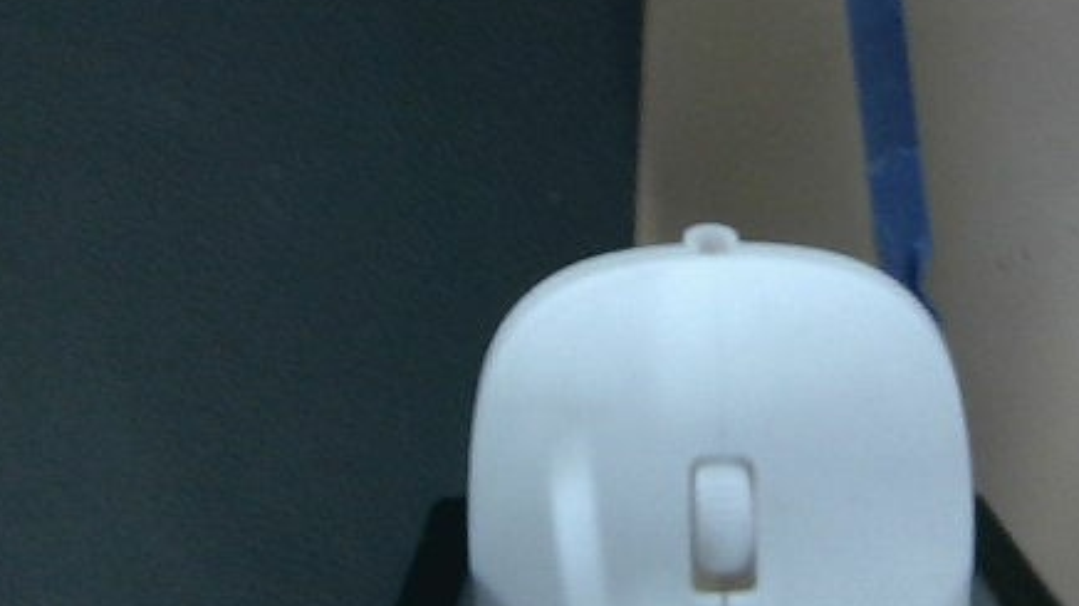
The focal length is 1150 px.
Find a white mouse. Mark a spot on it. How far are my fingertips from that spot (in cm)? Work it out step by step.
Where the fingertips would meet: pixel (705, 555), depth ≈ 16.0 cm
White mouse: pixel (723, 493), depth ≈ 12.4 cm
Ahead = object depth - fingertip depth = 12.4 - 16.0 = -3.6 cm
Right of the fingertips ≈ -0.1 cm
Down from the fingertips ≈ -2.0 cm
Total distance = √(ahead² + right² + down²) = √((-3.6)² + (-0.1)² + (-2.0)²) = 4.1 cm
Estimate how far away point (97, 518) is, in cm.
20.7
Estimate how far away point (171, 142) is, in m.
0.20
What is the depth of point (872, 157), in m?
0.21
